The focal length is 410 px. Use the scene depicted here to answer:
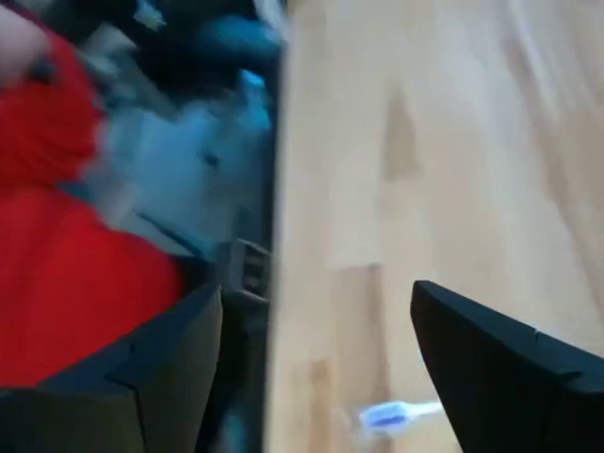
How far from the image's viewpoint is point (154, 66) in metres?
0.672

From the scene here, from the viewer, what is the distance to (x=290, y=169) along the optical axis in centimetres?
40.1

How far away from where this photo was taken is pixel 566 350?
69mm

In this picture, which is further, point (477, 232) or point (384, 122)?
point (384, 122)

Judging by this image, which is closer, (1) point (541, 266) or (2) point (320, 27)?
(1) point (541, 266)

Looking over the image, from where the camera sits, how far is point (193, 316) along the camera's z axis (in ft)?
0.268

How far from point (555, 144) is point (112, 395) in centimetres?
31.9

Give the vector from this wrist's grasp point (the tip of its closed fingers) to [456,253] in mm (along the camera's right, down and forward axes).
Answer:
(101, 0, 179)

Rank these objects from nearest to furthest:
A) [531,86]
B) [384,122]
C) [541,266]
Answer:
1. [541,266]
2. [531,86]
3. [384,122]

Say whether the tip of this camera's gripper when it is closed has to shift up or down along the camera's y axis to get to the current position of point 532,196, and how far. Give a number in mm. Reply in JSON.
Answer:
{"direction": "up", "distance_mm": 38}

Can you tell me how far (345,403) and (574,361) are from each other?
0.777 ft

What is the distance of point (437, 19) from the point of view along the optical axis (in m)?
0.390

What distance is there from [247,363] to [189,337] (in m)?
0.272

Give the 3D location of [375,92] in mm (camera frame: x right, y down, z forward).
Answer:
(69, -127, 389)

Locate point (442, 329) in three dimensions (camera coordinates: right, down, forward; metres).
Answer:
(0.031, 0.022, 0.090)

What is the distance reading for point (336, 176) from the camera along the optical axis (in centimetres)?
36.8

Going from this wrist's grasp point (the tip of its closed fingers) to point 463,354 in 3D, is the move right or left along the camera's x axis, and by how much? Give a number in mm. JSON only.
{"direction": "right", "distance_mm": 26}

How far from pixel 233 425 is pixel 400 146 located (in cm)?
26.5

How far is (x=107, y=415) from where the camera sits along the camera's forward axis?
0.049 m

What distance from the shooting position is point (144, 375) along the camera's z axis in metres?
0.059

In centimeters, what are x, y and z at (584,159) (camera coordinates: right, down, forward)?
(18.6, -4.5, 27.4)

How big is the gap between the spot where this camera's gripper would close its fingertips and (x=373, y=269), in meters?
0.210

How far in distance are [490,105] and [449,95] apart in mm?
36

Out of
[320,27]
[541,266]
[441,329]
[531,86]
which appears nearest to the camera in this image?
[441,329]

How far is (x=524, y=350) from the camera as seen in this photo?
69 millimetres

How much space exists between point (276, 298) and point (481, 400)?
0.896 feet

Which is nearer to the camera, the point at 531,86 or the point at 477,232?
the point at 477,232
